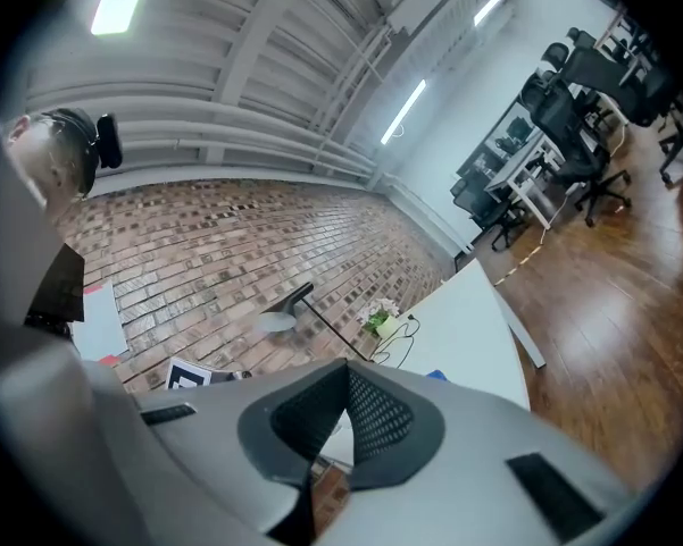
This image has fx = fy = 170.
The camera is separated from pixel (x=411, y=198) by 3.4m.
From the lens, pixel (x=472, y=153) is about 2.5m away.
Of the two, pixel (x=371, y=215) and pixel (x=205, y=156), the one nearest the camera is pixel (x=205, y=156).
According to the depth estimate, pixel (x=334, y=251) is 1.2m from the camera.
